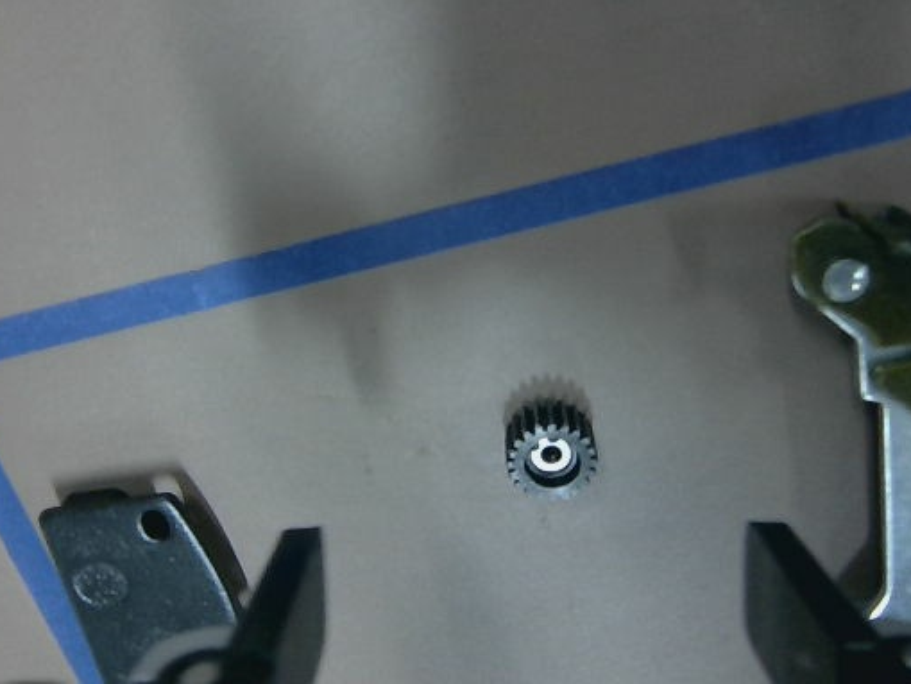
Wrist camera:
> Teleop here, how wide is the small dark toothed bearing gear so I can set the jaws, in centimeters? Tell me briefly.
To fit around the small dark toothed bearing gear, the fingers should spread 2.1 cm.
